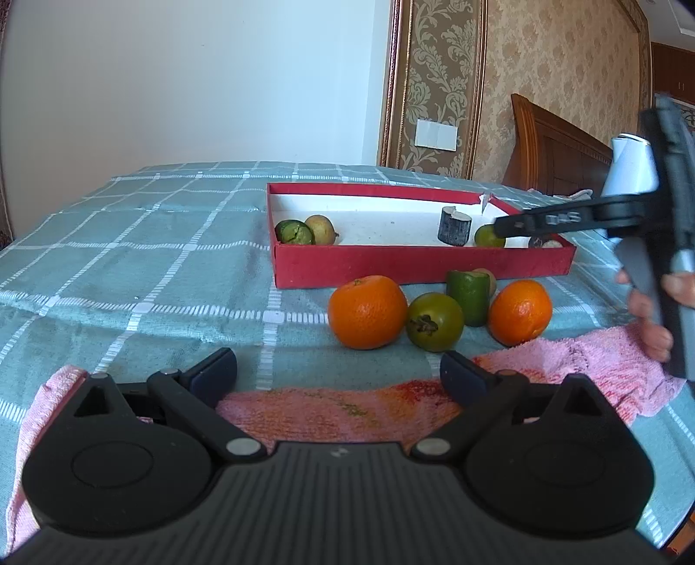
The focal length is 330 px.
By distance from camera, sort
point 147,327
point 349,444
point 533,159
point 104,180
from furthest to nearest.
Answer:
1. point 533,159
2. point 104,180
3. point 147,327
4. point 349,444

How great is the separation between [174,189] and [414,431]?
1.618 feet

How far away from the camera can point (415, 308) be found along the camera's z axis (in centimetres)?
17.3

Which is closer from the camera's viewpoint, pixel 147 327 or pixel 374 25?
pixel 147 327

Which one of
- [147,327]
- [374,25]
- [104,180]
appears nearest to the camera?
[147,327]

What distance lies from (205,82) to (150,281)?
78.0 centimetres

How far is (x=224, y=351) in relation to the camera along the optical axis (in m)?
0.131

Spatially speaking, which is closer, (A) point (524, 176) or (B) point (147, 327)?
(B) point (147, 327)

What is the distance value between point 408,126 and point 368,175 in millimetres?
408

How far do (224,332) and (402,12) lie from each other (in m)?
1.018

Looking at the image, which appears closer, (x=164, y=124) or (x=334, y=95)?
(x=164, y=124)

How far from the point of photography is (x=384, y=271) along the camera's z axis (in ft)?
0.764

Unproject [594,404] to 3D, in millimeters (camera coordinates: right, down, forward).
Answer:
(74, 37, 65)

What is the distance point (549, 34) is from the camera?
38.32 inches

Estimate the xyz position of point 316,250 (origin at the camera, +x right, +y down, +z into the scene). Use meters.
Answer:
(-0.014, -0.016, 0.213)

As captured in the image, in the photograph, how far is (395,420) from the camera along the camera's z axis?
4.56 inches

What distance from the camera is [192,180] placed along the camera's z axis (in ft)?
1.667

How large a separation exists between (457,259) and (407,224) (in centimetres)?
13.5

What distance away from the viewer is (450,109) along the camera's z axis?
0.945 metres

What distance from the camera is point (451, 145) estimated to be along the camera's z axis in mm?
1006

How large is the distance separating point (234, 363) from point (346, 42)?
3.302 ft

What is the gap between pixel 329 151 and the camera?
3.136 ft

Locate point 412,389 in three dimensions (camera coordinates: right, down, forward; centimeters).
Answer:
(3.3, 5.1, 13.6)
